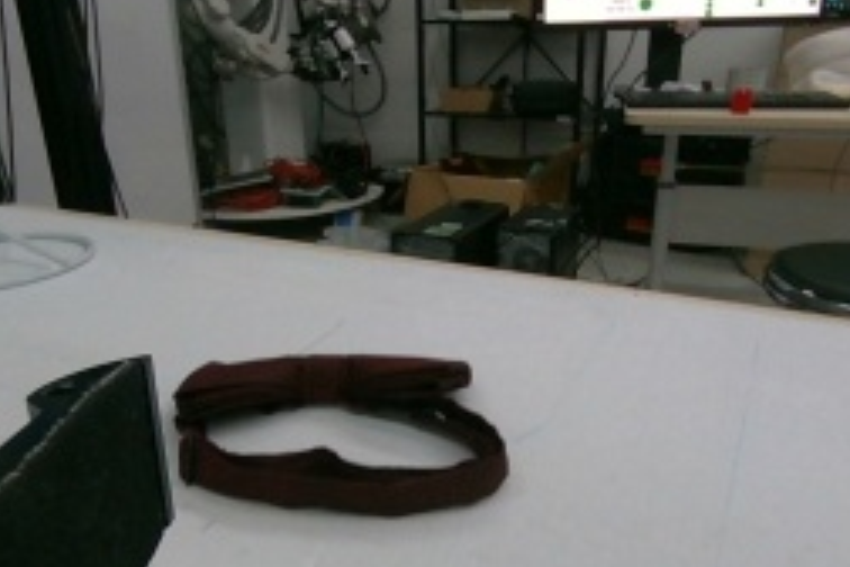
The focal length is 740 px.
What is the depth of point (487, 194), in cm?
268.0
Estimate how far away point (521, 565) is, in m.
0.21
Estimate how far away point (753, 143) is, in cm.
236.1
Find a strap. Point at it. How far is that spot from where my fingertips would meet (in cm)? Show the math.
Where the fingertips would meet: pixel (493, 396), depth ≈ 11.2 cm
Strap: pixel (392, 386), depth ≈ 28.5 cm
Forward = object depth − fingertip depth = 28.5 − 11.2 = 17.3 cm
Right of the fingertips ≈ -2.5 cm
Down from the fingertips ≈ 0.6 cm
Distance = √(forward² + right² + down²) = √(17.3² + (-2.5)² + 0.6²) = 17.5 cm
